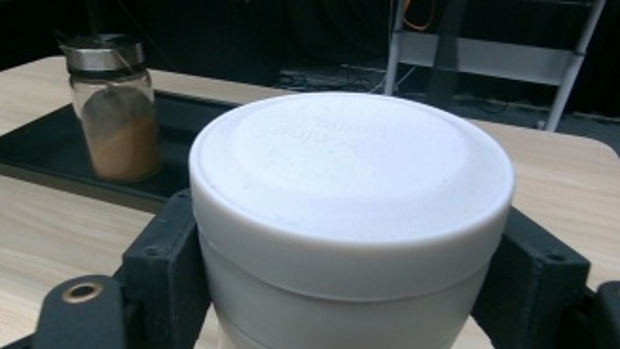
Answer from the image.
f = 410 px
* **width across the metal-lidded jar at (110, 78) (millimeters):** 58
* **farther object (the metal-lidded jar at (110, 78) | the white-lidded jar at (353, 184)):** metal-lidded jar
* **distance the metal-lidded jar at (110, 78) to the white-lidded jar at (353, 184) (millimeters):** 282
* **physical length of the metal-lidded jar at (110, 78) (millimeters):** 116
